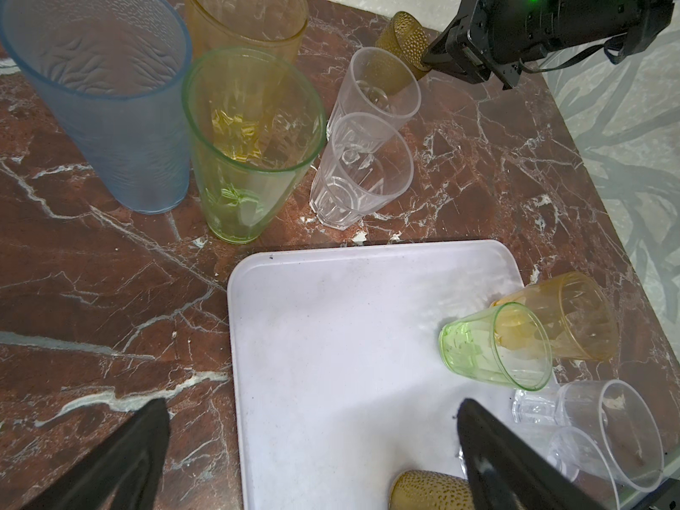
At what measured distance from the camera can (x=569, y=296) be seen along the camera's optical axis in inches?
13.03

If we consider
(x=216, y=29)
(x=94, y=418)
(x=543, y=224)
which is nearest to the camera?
(x=216, y=29)

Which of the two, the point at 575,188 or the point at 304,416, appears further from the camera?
the point at 575,188

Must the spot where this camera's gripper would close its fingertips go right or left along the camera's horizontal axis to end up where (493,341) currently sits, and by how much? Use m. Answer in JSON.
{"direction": "right", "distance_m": 0.142}

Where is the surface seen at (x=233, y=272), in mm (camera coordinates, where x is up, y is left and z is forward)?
(-14, 96, 249)

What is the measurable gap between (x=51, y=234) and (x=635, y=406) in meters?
0.550

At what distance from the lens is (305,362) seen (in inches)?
10.45

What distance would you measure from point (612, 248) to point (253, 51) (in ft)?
2.238

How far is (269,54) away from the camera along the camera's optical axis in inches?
6.95

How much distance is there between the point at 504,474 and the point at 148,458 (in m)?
0.098

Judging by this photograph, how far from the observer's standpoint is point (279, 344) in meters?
0.260

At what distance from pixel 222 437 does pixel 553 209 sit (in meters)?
0.591

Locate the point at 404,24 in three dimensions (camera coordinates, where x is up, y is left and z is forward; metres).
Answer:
(0.267, -0.078, 0.362)

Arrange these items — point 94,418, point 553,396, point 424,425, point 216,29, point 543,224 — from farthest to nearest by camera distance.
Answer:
point 543,224 > point 553,396 > point 424,425 > point 94,418 > point 216,29

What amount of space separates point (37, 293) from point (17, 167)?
104 millimetres

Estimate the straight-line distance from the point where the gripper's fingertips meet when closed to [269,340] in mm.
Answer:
173

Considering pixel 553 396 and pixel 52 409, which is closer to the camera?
pixel 52 409

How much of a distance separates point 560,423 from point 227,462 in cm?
32.0

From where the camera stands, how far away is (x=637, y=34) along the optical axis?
23.2 cm

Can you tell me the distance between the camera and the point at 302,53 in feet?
1.271

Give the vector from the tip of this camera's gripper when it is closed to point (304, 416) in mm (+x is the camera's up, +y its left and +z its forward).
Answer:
(-83, 23, 157)

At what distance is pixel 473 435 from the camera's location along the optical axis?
9.1 centimetres

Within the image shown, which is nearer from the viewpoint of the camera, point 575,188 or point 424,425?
point 424,425

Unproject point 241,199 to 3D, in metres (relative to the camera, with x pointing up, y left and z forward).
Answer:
(0.034, 0.064, 0.179)

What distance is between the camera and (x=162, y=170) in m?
0.195

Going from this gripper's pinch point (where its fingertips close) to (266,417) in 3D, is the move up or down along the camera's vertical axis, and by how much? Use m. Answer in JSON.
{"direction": "down", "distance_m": 0.078}

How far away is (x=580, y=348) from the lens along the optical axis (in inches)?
11.59
